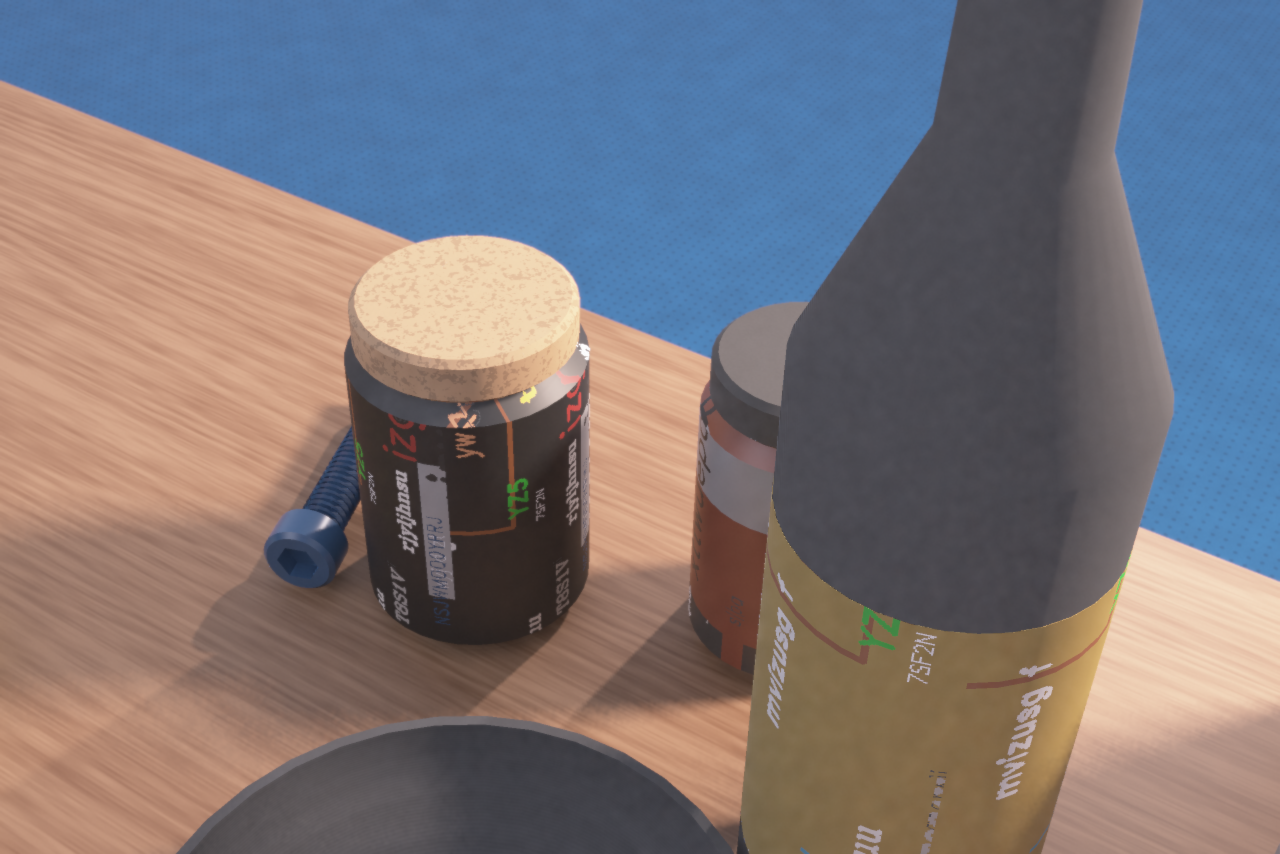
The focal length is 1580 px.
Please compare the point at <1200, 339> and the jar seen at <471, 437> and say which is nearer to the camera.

jar seen at <471, 437>

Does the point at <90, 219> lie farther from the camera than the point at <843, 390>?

yes

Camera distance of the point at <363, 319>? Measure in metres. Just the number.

0.45

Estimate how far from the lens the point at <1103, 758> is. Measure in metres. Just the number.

0.47

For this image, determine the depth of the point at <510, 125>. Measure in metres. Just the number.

2.64

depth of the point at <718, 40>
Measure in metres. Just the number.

2.91

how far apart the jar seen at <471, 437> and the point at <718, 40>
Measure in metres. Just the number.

2.57

